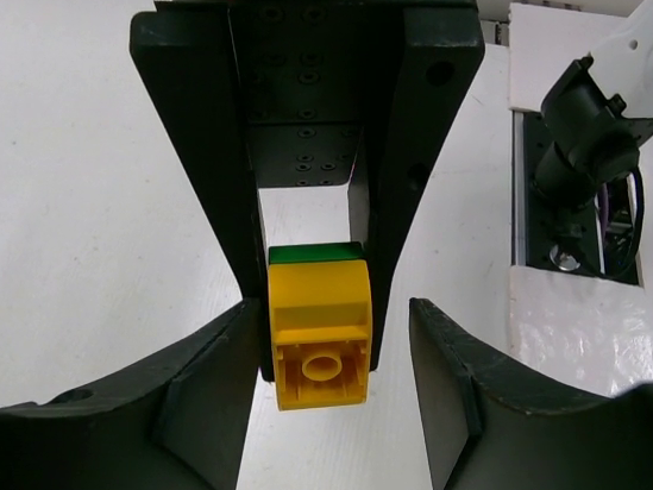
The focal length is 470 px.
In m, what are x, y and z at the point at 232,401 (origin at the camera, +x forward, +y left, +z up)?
(0.115, 0.023, -0.039)

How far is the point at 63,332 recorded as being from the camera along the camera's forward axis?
1.350 feet

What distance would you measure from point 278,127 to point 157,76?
2.02 inches

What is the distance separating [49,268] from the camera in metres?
0.440

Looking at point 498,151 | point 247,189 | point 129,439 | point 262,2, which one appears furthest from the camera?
point 498,151

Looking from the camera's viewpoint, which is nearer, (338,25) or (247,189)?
(338,25)

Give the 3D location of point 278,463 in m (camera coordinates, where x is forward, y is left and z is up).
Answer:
(0.363, 0.037, -0.172)

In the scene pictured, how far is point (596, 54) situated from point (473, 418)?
0.373 meters

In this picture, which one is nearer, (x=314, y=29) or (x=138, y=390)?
(x=138, y=390)

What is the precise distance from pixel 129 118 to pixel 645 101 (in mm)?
492

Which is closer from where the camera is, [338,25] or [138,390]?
[138,390]

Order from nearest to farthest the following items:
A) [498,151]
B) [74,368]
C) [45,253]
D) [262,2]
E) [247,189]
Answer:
[262,2] < [247,189] < [74,368] < [45,253] < [498,151]

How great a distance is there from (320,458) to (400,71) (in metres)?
0.330

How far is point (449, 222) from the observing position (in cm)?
46.7

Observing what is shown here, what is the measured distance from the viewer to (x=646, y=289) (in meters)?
0.431

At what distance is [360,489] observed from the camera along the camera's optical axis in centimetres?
35.4

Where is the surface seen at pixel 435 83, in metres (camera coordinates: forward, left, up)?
(0.116, -0.028, 0.040)

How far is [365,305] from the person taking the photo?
5.60 inches

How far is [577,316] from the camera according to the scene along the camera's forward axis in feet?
1.371

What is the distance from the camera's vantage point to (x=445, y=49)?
0.353ft

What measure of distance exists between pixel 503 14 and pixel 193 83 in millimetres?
656

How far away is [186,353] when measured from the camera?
0.098 metres

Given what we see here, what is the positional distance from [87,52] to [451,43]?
0.589 metres
